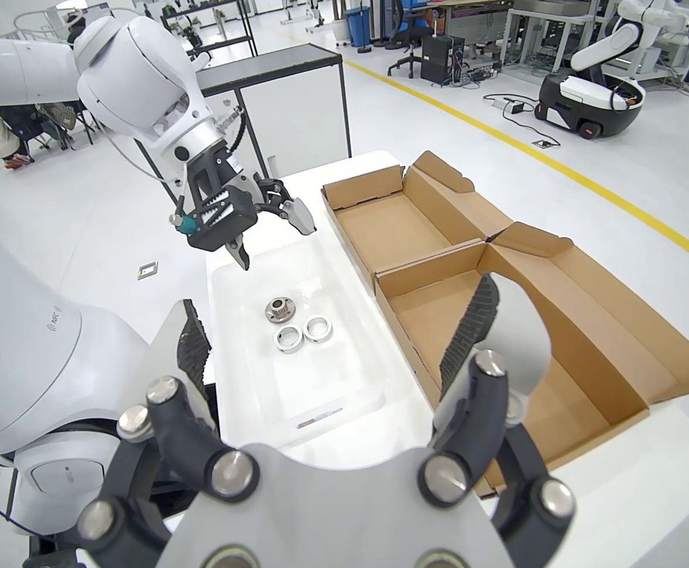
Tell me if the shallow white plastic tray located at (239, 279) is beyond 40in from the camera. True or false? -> False.
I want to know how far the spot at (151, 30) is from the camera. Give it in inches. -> 9.8
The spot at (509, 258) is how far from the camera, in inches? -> 18.8
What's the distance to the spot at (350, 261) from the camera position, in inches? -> 23.1
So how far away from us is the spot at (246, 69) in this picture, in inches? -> 38.2
